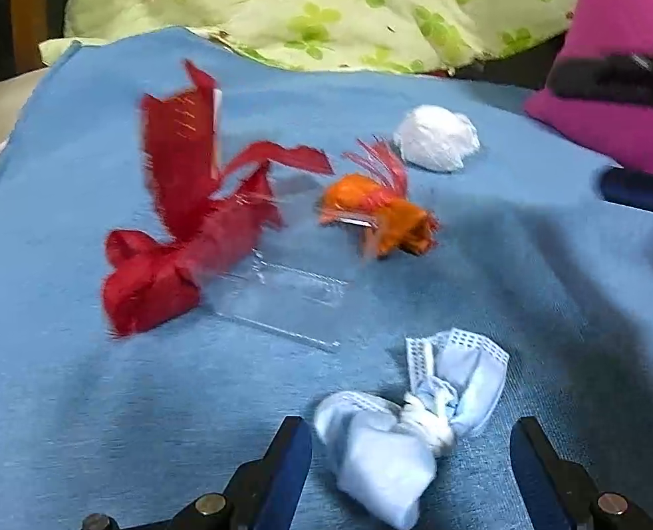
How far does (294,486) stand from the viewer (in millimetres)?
94

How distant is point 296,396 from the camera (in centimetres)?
16.2

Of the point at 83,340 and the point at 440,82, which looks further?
the point at 440,82

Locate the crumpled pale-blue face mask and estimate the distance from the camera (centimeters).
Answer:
(409, 443), 11.4 centimeters

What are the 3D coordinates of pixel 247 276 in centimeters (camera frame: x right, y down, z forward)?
(-4.3, 0.6, 21.8)

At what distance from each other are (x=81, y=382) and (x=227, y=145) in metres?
0.239

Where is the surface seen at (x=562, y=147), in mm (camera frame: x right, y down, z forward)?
(261, -146, 399)

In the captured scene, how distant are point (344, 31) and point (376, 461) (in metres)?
0.780

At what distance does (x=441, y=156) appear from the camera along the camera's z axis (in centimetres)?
29.9

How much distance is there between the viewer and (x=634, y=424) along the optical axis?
13.9 cm

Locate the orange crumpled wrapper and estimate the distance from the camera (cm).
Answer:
[382,208], 22.7 cm

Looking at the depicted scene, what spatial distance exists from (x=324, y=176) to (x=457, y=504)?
238mm

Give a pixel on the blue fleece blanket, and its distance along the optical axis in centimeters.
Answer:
(77,397), 15.8 centimeters

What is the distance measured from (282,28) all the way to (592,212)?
64.0 centimetres

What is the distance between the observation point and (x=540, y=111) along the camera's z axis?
479 millimetres

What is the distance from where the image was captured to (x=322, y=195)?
279 mm

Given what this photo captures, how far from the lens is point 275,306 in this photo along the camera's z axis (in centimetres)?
20.1

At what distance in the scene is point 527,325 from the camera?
18.7 cm

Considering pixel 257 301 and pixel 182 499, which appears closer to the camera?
pixel 182 499
